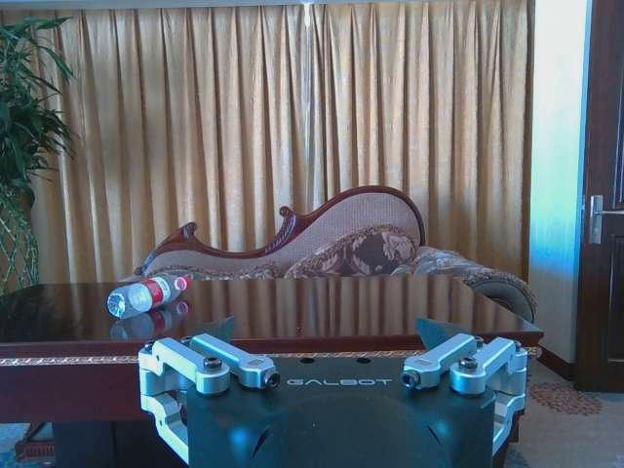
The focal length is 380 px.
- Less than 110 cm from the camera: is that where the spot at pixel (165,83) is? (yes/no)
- No
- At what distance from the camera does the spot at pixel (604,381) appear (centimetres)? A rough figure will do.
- ~193 cm
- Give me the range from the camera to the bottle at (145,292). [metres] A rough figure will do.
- ~0.78 m
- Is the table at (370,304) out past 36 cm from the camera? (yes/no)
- Yes
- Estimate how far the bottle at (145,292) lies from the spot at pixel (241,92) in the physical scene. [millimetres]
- ~2233 mm
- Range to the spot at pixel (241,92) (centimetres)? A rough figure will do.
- ~269 cm
